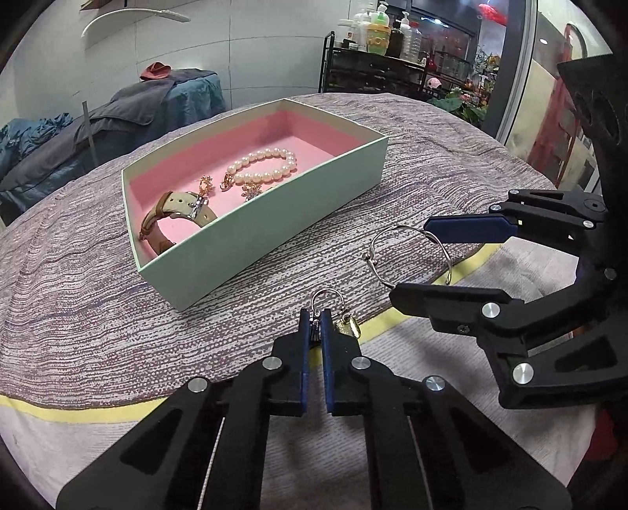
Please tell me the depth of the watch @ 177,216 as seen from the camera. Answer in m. Approx. 0.114 m
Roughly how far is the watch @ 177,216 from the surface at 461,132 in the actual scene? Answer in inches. Approx. 18.8 in
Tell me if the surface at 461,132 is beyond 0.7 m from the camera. No
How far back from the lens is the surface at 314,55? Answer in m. Approx. 0.928 m
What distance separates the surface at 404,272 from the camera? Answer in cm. Approx. 15.1 cm
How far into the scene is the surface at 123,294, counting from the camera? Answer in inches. Approx. 5.5 in
